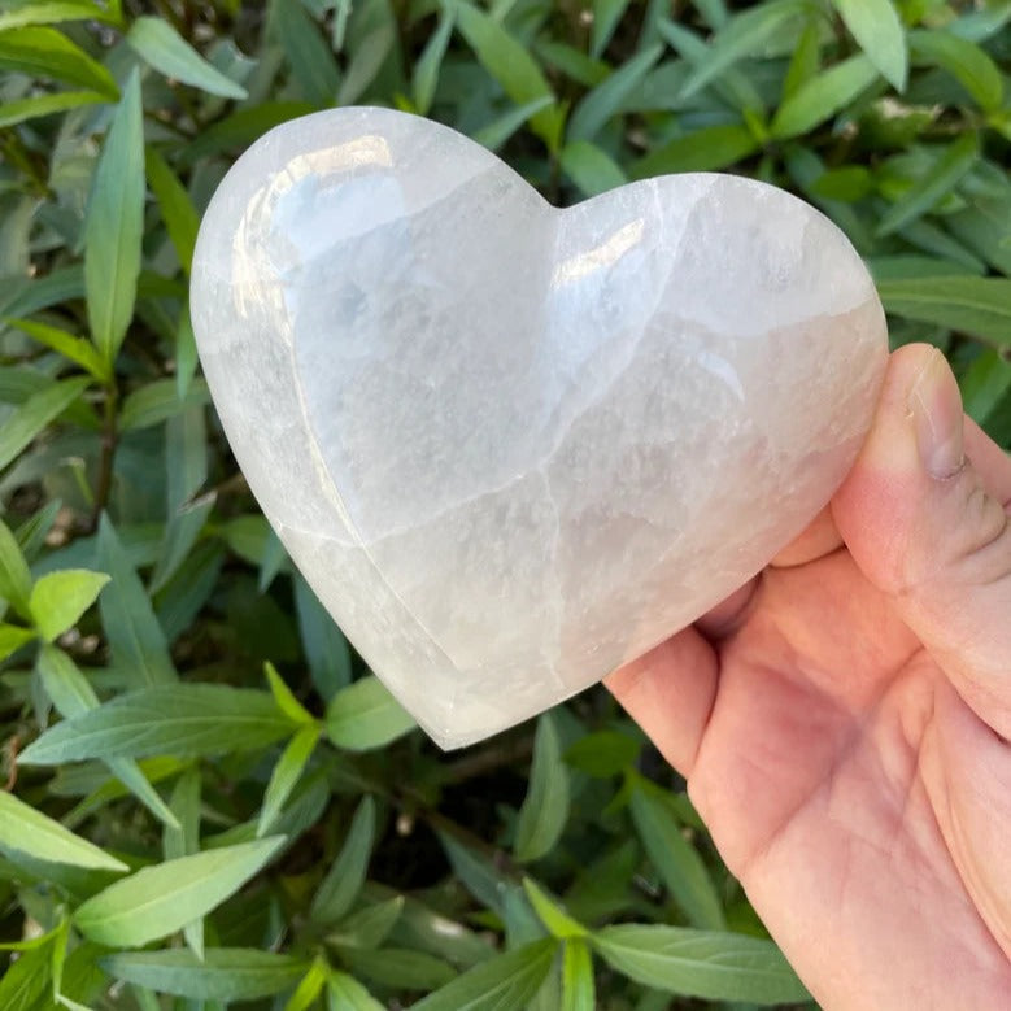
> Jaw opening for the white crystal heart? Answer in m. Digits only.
0.103
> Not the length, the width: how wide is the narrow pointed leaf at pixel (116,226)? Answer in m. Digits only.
0.011
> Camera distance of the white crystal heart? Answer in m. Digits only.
0.262
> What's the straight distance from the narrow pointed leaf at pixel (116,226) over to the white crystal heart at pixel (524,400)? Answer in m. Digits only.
0.098
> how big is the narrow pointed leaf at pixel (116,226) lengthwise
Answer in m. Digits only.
0.054
